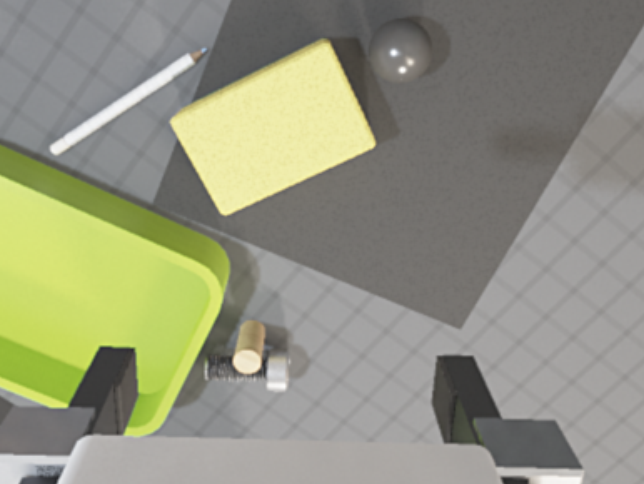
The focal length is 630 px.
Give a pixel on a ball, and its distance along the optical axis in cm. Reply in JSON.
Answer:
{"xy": [401, 50], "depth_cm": 37.2}

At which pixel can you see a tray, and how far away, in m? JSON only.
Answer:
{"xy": [40, 277], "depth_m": 0.471}

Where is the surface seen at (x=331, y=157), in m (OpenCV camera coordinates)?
(0.006, -0.054, 0.400)

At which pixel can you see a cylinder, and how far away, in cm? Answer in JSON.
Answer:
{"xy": [249, 346], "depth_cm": 45.8}

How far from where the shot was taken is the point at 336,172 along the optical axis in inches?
17.44

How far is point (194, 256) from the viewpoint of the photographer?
42.8 centimetres

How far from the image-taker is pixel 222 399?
0.520 meters

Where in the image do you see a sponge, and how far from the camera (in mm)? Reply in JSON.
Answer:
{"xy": [274, 127], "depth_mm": 392}

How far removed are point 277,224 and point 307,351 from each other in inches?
4.31

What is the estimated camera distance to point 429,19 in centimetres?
40.2

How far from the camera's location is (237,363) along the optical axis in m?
0.457

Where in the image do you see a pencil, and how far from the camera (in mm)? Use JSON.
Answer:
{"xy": [127, 100], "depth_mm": 414}

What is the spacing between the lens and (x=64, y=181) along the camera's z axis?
0.431 metres

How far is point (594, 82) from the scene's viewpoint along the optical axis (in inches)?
16.55

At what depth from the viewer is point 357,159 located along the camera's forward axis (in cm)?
43.9

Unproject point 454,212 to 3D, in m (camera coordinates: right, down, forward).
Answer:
(0.095, -0.021, 0.456)
